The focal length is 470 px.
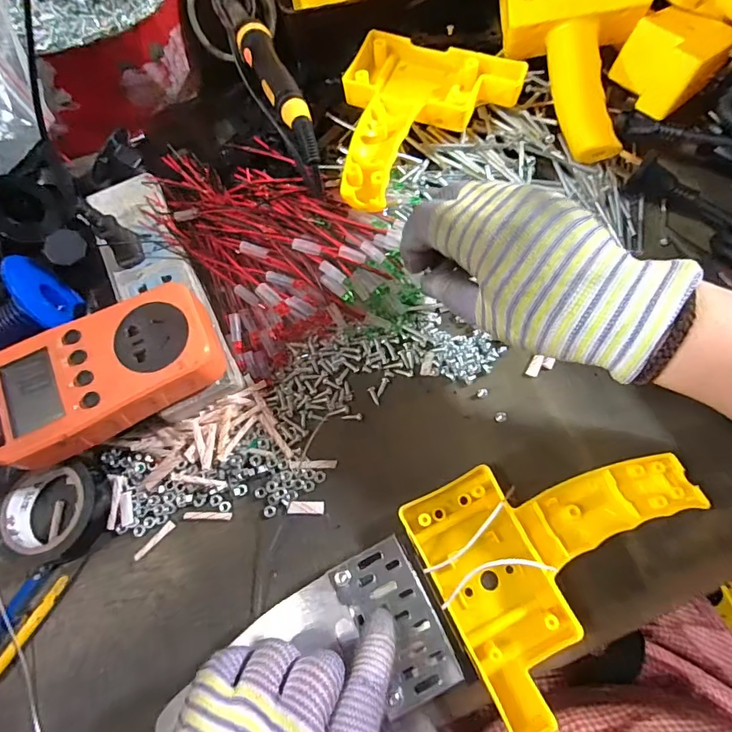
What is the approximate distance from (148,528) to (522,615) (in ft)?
0.752

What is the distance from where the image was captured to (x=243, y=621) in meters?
0.281

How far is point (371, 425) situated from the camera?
12.41 inches

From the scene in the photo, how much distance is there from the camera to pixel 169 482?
301mm

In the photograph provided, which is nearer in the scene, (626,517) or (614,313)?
(614,313)

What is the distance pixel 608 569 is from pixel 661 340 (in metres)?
0.149

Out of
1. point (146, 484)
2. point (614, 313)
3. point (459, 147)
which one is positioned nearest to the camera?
point (614, 313)

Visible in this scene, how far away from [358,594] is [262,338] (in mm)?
166

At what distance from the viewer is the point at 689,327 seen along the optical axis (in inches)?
7.98

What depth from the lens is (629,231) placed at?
1.132ft

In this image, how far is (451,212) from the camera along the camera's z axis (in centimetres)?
23.2

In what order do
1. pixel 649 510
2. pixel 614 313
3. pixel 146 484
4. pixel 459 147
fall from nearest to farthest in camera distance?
pixel 614 313
pixel 649 510
pixel 146 484
pixel 459 147

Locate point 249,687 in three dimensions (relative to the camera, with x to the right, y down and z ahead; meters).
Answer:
(-0.052, 0.143, 0.214)

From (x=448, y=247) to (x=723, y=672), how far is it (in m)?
0.404

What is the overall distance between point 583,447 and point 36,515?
35.1 centimetres

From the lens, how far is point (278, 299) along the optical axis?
299 millimetres

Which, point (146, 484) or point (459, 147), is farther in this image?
point (459, 147)

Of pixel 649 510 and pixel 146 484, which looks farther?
pixel 146 484

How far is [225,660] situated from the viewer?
0.227m

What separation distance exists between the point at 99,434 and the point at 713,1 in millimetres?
533

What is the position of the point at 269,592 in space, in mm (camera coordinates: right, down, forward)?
(-57, 135, 285)

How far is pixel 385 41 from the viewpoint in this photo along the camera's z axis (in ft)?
1.181

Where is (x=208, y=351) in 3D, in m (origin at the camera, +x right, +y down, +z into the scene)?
(-0.089, -0.008, 0.266)
